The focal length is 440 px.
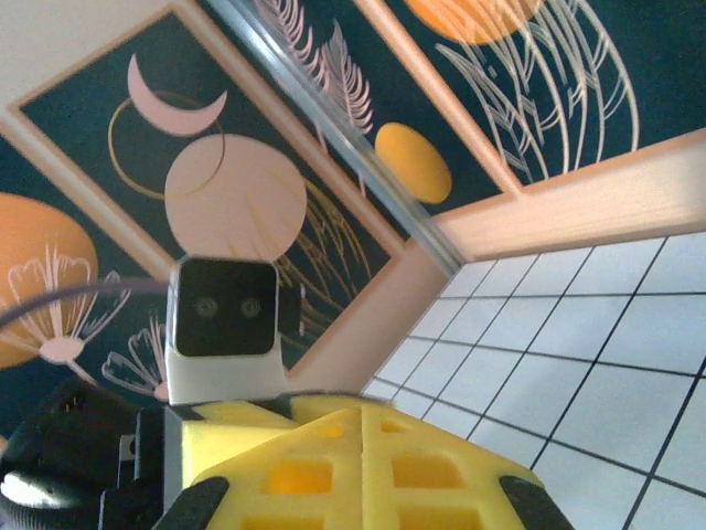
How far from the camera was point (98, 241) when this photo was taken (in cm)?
69.9

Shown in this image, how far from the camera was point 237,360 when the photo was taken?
0.609 feet

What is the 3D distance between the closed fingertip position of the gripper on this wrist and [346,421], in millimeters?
13

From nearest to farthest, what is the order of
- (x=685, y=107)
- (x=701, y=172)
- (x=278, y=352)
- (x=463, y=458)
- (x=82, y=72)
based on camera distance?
(x=463, y=458)
(x=278, y=352)
(x=685, y=107)
(x=701, y=172)
(x=82, y=72)

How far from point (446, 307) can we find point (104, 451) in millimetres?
668

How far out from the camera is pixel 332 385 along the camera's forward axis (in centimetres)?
82.3

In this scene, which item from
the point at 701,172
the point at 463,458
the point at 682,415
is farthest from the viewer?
the point at 701,172

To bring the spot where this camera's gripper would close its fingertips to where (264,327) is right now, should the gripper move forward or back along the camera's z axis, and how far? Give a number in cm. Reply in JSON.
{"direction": "forward", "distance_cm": 9.9}

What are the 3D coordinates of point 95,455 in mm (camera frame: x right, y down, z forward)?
(-121, 88, 204)

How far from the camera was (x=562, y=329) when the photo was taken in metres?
0.538

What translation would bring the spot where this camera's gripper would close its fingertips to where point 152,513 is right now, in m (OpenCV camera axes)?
(-0.070, 0.048, 0.053)

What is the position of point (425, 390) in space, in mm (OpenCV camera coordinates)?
(108, 180, 649)

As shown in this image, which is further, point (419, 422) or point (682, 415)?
point (682, 415)

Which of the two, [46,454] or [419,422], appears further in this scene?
[46,454]

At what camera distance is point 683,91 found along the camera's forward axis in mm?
430

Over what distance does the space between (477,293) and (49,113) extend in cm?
76.1

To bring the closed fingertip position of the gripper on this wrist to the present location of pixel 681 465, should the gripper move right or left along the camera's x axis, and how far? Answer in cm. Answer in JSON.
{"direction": "right", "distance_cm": 24.9}

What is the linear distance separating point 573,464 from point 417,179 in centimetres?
57.4

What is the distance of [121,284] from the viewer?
27.83 inches

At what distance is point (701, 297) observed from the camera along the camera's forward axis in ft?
1.408

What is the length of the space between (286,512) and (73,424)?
198 millimetres

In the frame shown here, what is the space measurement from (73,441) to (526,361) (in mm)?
485

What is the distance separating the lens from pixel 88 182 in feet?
2.294

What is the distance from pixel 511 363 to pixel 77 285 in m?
0.657

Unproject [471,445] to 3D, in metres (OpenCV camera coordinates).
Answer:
(0.020, 0.029, 0.073)

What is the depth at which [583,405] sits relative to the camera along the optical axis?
1.419 ft

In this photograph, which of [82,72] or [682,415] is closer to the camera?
[682,415]
